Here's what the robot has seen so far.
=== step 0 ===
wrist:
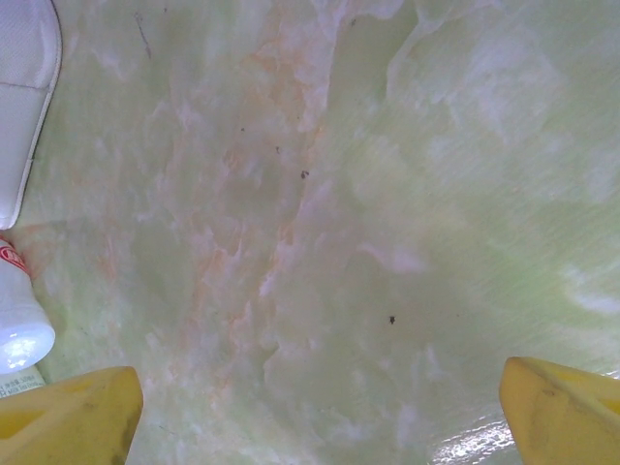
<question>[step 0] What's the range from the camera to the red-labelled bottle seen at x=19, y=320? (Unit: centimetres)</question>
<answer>32.3 centimetres</answer>
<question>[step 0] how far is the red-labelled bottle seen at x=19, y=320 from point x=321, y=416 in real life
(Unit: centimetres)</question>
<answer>29.3 centimetres</answer>
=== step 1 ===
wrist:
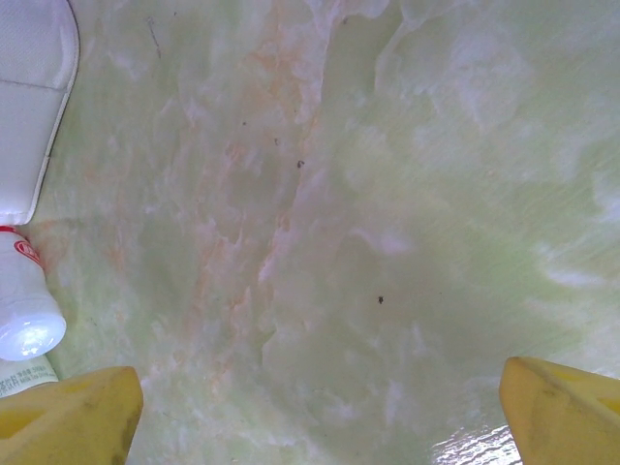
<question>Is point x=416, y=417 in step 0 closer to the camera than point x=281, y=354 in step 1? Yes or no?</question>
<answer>yes</answer>
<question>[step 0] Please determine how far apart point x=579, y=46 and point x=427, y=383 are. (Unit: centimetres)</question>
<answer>12.5 centimetres</answer>
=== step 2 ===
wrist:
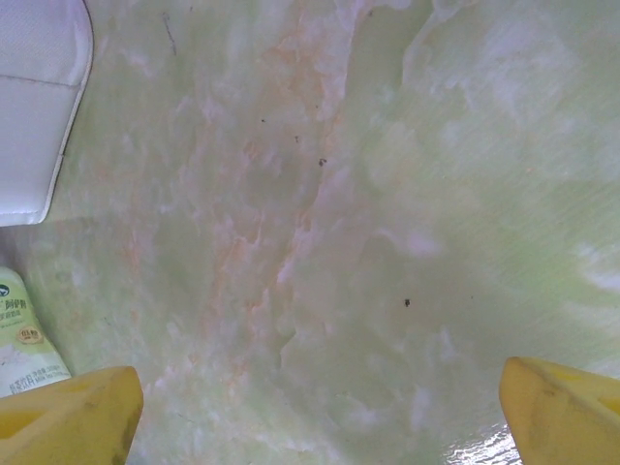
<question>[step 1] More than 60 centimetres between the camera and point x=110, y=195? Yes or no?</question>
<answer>no</answer>
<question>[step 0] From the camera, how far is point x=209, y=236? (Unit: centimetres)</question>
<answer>21.0 centimetres</answer>
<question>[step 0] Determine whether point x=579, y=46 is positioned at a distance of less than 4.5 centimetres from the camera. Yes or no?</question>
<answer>no</answer>
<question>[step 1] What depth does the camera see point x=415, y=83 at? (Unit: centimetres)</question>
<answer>14.1 centimetres</answer>
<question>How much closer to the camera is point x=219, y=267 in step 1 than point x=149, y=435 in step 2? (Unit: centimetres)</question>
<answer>10.0 centimetres</answer>
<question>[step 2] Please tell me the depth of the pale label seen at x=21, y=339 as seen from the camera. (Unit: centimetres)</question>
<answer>40.5 centimetres</answer>
